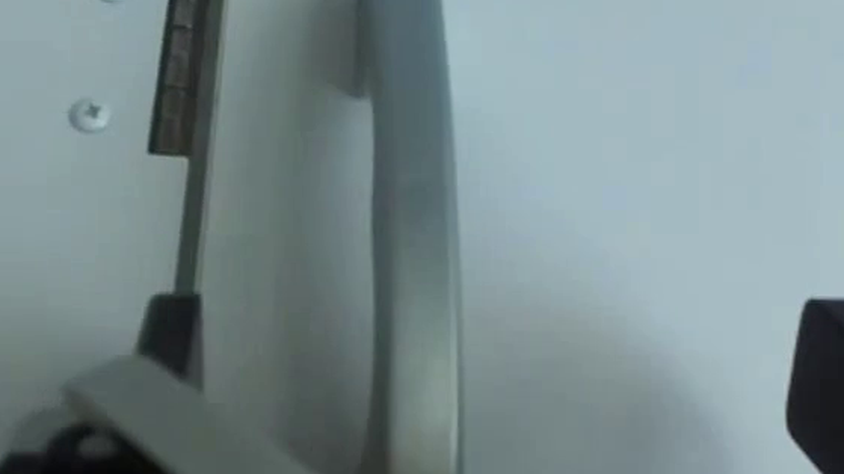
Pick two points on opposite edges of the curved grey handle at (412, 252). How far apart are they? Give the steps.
Physical size ≈ 1.2 cm
Endpoints: (373, 252), (458, 252)
Apparent size = 458 - 373 = 85 px
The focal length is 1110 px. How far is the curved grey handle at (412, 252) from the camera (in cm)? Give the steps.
Depth = focal length * physical size / apparent size = 1110 * 1.2 / 85 = 15.7 cm
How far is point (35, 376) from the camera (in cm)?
18.3
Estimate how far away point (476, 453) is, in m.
0.175
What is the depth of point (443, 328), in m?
0.156
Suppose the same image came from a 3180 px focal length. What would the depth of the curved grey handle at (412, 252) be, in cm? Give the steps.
Depth = focal length * physical size / apparent size = 3180 * 1.2 / 85 = 44.9 cm
